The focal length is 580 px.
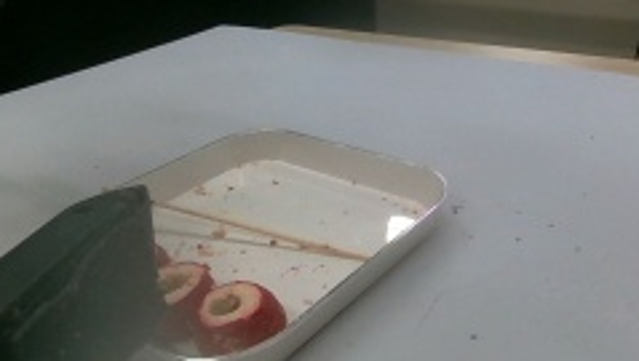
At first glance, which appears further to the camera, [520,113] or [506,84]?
[506,84]

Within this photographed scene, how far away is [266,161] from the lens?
0.348 metres

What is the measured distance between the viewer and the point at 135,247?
8.2 cm

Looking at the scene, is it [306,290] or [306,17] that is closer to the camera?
[306,290]

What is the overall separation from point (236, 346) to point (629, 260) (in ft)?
0.510

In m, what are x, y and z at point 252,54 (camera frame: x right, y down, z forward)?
(-0.064, -0.123, 0.575)

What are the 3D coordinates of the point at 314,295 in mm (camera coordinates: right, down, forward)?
(-2, 45, 229)

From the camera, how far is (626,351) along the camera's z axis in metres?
0.183

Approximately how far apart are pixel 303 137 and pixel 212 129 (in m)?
0.102

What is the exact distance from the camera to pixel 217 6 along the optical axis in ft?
4.237

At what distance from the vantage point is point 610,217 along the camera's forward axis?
0.251m

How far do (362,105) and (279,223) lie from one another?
162 mm

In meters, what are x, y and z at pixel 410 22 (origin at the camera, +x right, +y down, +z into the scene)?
(0.280, -0.483, 1.751)

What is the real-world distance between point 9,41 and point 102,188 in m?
0.900

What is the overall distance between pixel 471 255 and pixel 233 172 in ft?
0.501

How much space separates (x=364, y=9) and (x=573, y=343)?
1412mm

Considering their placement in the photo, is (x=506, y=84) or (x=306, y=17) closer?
(x=506, y=84)

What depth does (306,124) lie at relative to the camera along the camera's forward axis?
399 millimetres

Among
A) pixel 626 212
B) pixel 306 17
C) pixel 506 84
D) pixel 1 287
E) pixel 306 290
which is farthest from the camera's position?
pixel 306 17

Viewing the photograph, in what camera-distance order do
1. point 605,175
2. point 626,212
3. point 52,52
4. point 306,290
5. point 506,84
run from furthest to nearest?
point 52,52 → point 506,84 → point 605,175 → point 626,212 → point 306,290

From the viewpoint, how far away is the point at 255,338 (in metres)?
0.192

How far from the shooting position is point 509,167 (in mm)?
306

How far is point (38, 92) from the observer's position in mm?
552
